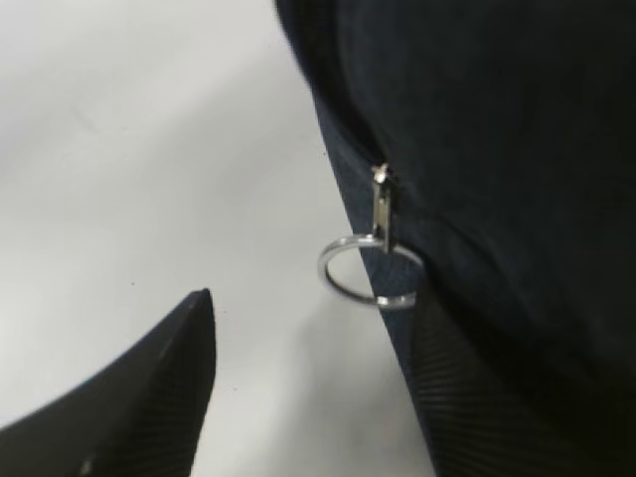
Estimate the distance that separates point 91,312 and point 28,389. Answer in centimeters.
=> 3.5
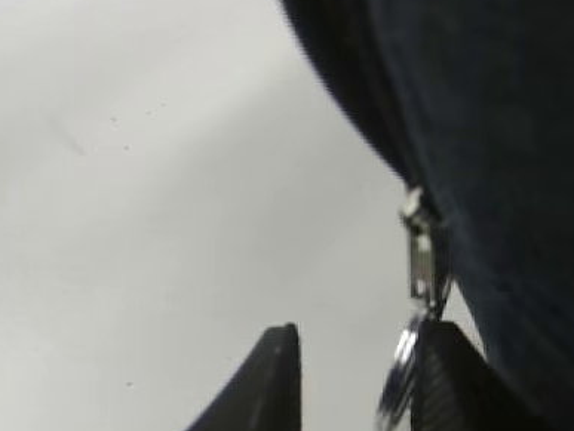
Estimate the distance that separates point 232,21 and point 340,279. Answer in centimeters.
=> 14.6
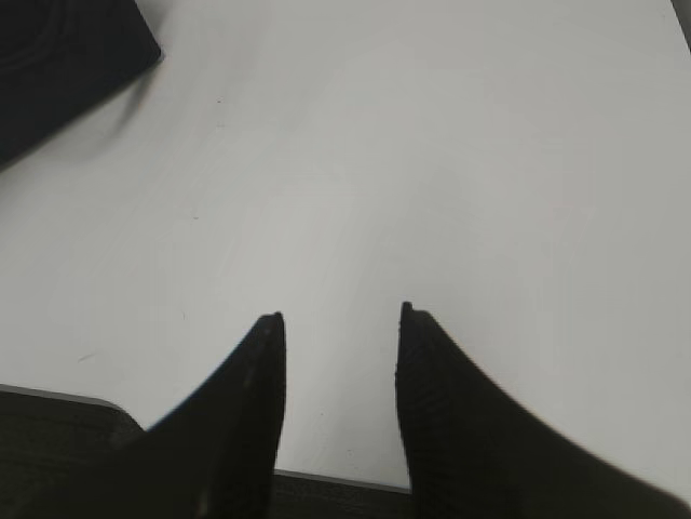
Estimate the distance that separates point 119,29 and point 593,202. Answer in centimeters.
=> 40.2
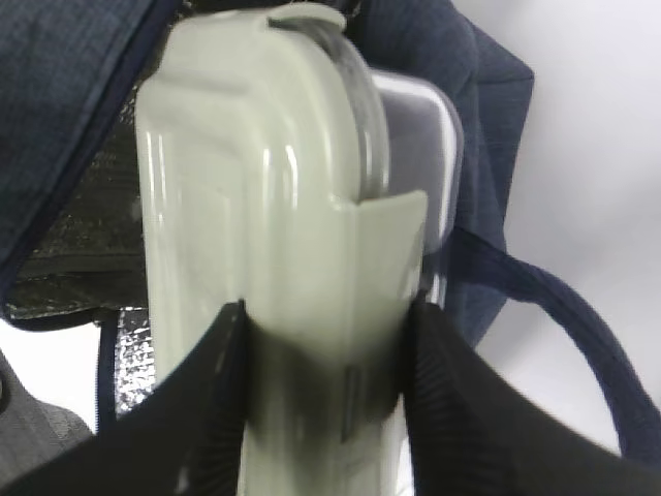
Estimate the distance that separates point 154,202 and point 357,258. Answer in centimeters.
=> 7.3
